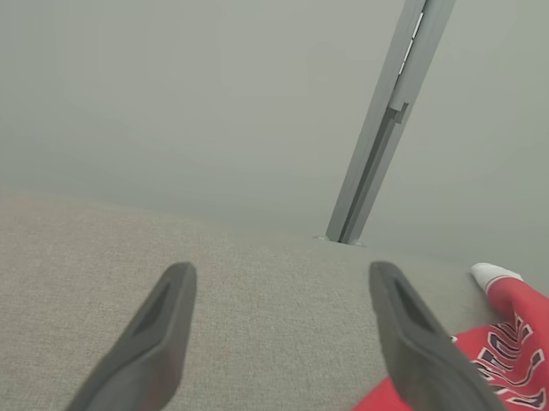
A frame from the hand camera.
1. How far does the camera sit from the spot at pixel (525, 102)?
roughly 73.1 centimetres
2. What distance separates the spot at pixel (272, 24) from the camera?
roughly 64.8 centimetres
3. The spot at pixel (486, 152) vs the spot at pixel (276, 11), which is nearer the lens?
the spot at pixel (276, 11)
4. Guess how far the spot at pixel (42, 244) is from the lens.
roughly 33.8 centimetres
